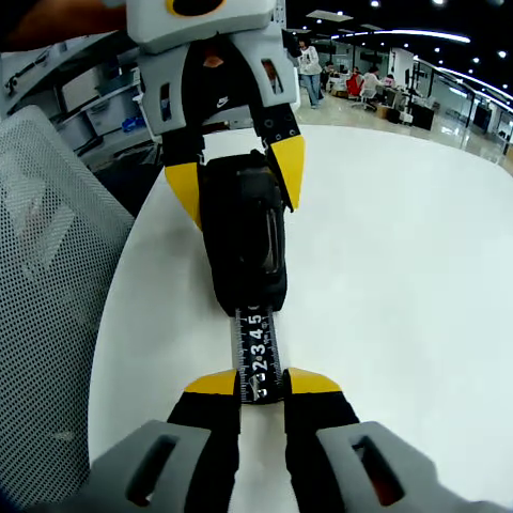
- how wide would u say the tape measure is
[A] 40 mm [B] 22 mm [C] 12 mm [D] 71 mm
- B
- How far away does the tape measure sit from the point where this was shot?
[A] 226 mm [B] 115 mm [C] 58 mm [D] 443 mm
- B
